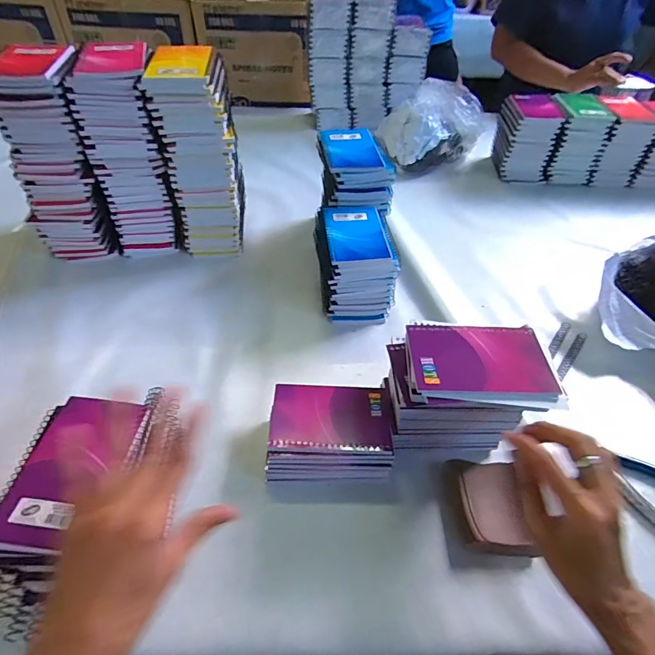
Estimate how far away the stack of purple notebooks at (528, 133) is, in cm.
91.9
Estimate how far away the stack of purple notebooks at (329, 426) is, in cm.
45.1
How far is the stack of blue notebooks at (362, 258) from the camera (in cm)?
61.8
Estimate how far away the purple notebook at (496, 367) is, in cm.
38.5
